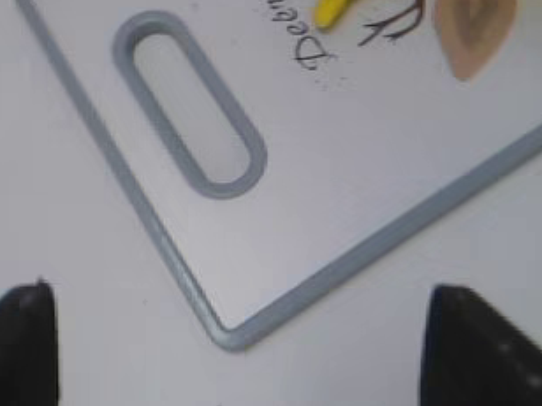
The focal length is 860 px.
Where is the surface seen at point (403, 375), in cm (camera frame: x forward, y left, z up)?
(37.7, -5.5, -7.2)

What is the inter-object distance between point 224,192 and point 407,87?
0.328ft

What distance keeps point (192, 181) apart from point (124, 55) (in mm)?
78

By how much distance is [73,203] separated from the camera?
41.3 centimetres

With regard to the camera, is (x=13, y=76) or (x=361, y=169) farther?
(x=13, y=76)

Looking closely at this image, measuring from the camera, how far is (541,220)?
0.391 meters

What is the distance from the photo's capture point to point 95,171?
0.417 metres

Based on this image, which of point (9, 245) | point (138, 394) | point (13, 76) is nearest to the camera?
point (138, 394)

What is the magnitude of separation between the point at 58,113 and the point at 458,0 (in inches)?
8.09

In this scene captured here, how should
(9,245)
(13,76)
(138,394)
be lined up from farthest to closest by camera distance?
(13,76) > (9,245) > (138,394)

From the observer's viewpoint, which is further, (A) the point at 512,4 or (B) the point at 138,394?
(A) the point at 512,4

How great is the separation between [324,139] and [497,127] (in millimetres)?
78

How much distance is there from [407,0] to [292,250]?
0.451ft

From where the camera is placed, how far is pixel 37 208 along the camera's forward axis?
414 mm

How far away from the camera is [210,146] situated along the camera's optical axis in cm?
41.2

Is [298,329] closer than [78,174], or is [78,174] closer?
[298,329]

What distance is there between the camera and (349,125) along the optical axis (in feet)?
1.332

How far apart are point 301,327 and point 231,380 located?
0.125ft

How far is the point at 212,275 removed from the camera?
0.391 meters

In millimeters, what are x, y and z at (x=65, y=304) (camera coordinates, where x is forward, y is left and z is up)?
(399, 94, -47)

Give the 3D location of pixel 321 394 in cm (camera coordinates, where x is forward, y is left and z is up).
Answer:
(37.8, -2.1, -8.1)

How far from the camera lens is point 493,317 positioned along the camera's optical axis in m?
0.111

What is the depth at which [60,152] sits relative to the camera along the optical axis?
422 mm
